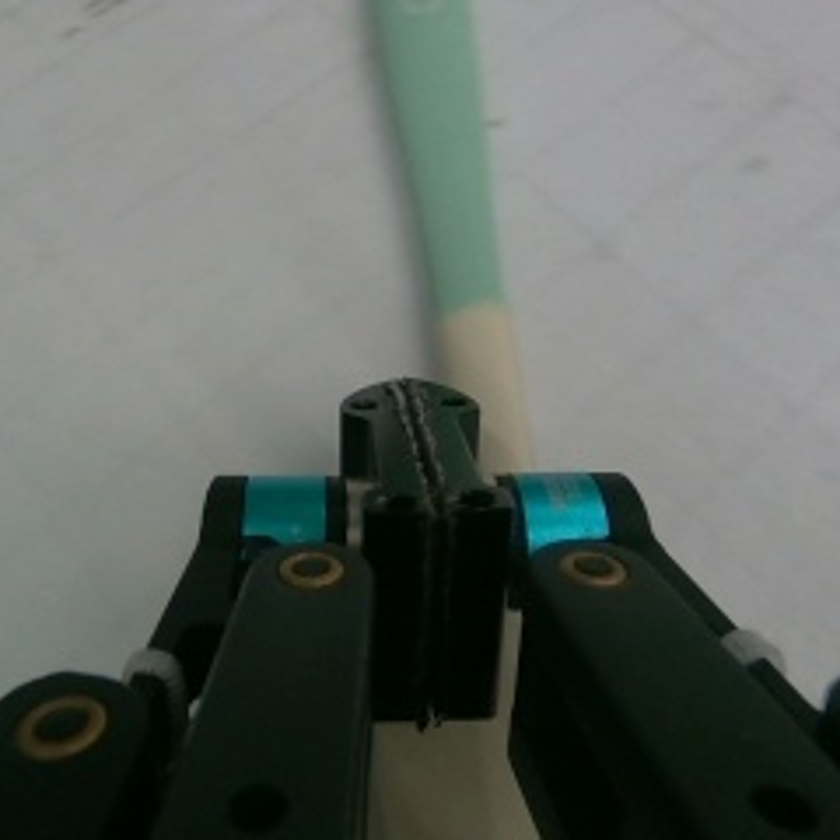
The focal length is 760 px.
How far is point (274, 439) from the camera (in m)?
0.115
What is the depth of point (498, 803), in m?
0.082
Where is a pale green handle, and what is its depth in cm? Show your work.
Location: (425, 36)
Opposite edges: (405, 159), (485, 145)
Apparent span = √((485 − 405)² + (159 − 145)²) = 81 px
Actual span ≈ 1.4 cm
Depth = focal length × actual span ÷ apparent span = 760 × 1.4 ÷ 81 = 13.1 cm
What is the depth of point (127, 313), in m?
0.125
